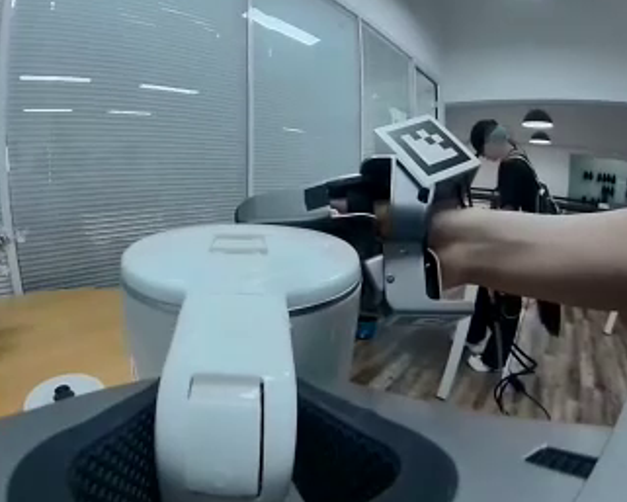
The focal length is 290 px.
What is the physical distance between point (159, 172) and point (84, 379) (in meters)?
0.876

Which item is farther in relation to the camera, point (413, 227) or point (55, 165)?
point (55, 165)

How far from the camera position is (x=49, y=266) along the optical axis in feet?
2.500

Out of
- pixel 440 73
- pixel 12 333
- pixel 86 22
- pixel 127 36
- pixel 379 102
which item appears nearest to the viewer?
pixel 12 333

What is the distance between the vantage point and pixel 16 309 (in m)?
0.557

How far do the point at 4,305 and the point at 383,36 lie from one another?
314.5 cm

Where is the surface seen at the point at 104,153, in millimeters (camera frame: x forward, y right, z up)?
(848, -737, 360)

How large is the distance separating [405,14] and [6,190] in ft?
11.991

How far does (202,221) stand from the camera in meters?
1.249

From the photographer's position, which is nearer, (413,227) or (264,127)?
(413,227)

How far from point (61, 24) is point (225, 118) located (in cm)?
79.2

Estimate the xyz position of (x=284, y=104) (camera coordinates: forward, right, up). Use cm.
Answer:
(151.3, -12.9, 80.0)

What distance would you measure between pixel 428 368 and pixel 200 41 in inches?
86.00

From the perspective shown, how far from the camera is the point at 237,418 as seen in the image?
0.244 feet

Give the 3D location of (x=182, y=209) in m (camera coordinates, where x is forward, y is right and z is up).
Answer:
(1.157, -0.549, 0.175)

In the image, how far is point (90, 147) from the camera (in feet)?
2.638

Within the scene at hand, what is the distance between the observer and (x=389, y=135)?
0.238 m

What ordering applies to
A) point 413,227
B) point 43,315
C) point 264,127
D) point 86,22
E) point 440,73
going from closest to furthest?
point 413,227, point 43,315, point 86,22, point 264,127, point 440,73

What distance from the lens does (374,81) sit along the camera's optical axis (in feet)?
7.449

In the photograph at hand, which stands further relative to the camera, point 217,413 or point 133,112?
point 133,112

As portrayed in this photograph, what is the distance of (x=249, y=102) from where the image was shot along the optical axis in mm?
1326

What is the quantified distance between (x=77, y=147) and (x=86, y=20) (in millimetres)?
495

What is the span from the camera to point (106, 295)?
76.2cm
